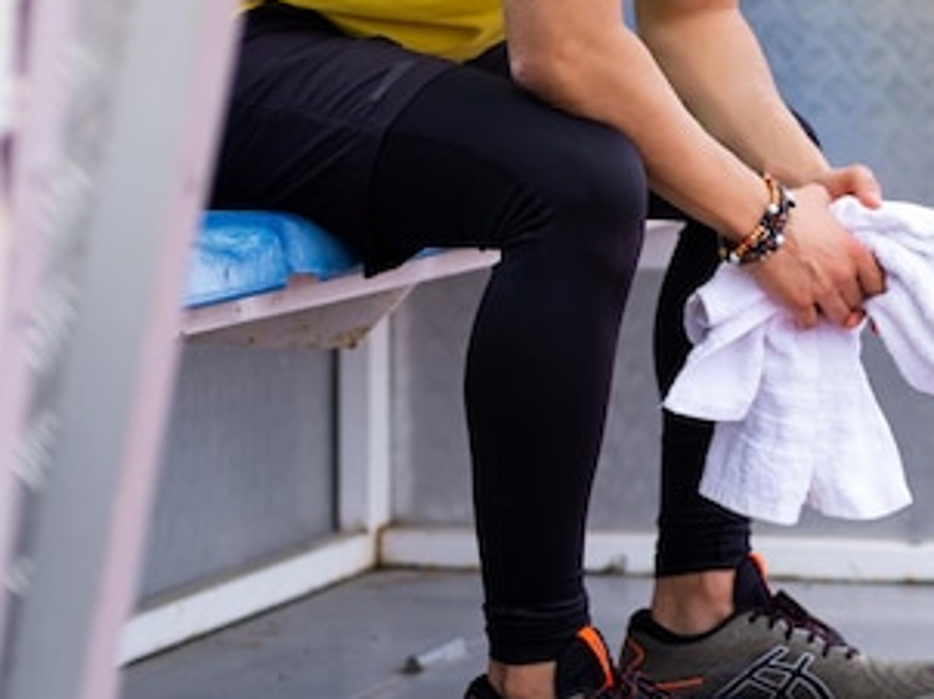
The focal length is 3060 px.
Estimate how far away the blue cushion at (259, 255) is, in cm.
280.7
